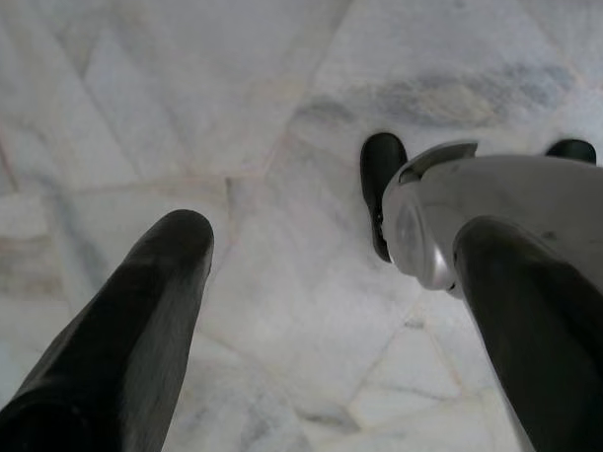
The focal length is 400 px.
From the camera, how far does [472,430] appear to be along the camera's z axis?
27.10 inches

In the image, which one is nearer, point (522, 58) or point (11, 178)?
point (522, 58)

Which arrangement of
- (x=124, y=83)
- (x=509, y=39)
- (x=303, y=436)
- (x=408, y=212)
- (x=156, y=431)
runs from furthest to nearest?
(x=303, y=436)
(x=124, y=83)
(x=509, y=39)
(x=408, y=212)
(x=156, y=431)

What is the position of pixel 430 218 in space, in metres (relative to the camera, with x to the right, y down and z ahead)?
(0.080, -0.005, 0.248)

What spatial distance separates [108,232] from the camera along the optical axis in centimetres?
68.7

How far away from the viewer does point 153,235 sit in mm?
89

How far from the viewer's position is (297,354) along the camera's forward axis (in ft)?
2.271

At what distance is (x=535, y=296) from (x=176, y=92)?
632mm

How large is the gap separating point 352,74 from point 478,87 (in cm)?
17.8

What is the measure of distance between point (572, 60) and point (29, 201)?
2.879 feet

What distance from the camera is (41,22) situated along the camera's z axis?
0.619 metres

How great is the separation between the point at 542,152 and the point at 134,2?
0.639m

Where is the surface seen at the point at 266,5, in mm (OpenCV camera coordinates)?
(-50, -316, 567)

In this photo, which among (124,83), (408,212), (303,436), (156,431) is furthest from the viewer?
(303,436)

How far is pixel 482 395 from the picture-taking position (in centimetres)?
66.9

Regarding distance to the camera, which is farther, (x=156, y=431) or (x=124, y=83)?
(x=124, y=83)

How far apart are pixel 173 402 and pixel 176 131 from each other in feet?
1.973

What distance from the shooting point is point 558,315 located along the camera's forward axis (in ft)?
0.215

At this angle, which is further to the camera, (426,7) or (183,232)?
(426,7)

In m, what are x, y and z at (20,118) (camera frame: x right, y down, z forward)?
(-0.465, -0.177, 0.660)

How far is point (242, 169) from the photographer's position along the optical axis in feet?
2.064

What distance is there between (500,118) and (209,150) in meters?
0.435

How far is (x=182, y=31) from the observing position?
0.592 m
